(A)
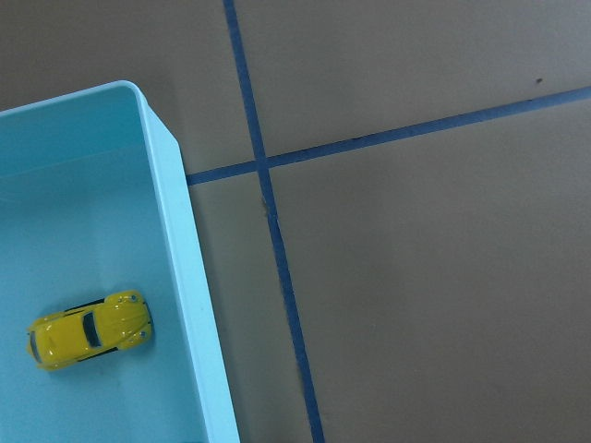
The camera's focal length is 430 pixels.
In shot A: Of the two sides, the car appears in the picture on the left.
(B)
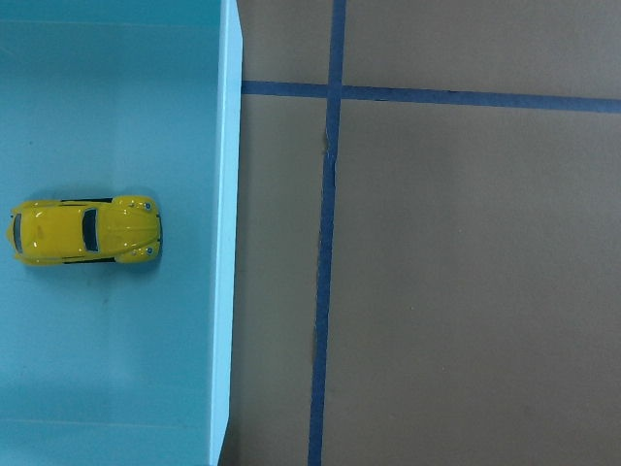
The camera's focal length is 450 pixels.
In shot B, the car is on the left.
